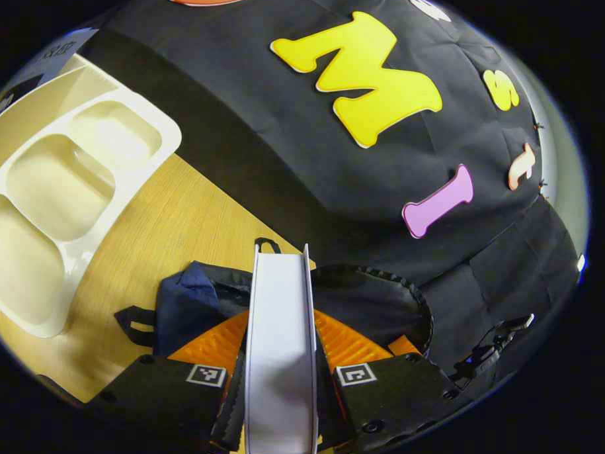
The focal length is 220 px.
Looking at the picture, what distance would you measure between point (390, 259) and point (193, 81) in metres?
0.810

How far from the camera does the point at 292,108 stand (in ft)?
1.225

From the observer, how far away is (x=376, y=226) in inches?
25.73

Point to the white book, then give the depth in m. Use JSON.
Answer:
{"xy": [280, 342], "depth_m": 0.095}

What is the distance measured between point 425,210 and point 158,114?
0.696m

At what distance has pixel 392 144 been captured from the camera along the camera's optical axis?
18.25 inches

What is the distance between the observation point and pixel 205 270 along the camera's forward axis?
0.300m

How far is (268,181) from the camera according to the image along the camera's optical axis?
19.91 inches

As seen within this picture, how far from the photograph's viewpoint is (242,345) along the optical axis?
92 millimetres

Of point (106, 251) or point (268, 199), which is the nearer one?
point (106, 251)

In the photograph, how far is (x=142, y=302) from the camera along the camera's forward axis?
8.19 inches

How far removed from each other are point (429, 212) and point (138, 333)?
0.772 meters

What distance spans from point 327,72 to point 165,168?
41.5cm

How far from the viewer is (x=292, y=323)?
0.344 ft

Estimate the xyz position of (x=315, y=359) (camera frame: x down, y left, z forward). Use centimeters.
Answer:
(7.3, -0.8, 8.4)

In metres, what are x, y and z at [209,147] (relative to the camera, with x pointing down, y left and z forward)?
(-0.203, 0.205, 0.413)

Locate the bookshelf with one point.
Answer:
[53,196]

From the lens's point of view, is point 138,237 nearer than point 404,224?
Yes

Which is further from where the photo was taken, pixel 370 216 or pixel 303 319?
pixel 370 216
